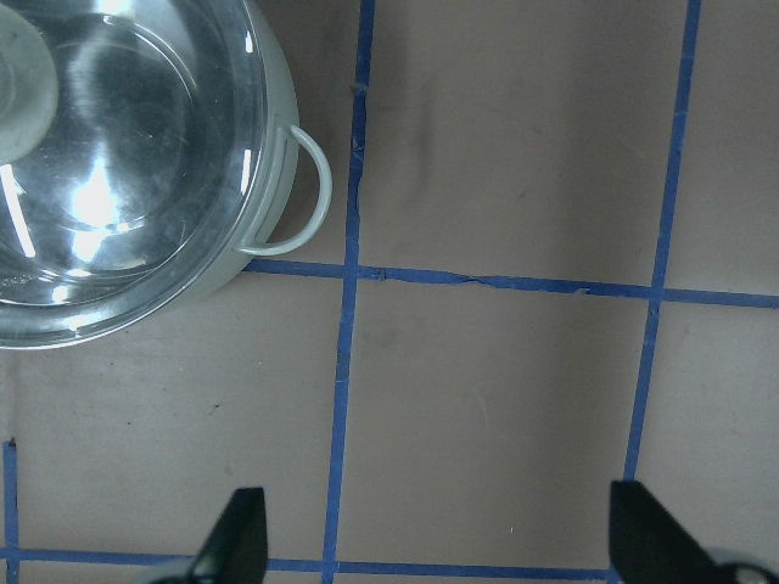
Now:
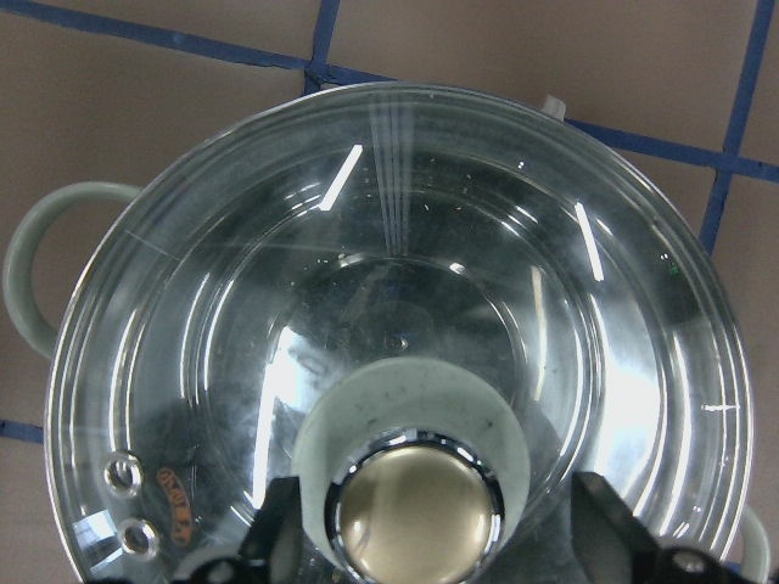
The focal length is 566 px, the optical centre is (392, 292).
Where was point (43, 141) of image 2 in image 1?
out of view
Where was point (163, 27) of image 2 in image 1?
out of view
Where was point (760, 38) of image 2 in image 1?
out of view
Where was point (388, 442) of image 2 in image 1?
out of view
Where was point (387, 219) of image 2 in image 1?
out of view
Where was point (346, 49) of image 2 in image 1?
out of view
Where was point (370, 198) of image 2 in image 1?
out of view
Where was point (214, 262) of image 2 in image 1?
out of view
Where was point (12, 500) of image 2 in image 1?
out of view
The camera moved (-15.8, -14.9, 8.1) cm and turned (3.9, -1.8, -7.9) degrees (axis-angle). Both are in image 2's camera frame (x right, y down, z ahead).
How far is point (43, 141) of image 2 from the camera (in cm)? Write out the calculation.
Same point in image 1: out of view, so can't triangulate
Depth ≈ 31.6 cm
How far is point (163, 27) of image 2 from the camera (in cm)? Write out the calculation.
Same point in image 1: out of view, so can't triangulate
Depth ≈ 31.1 cm
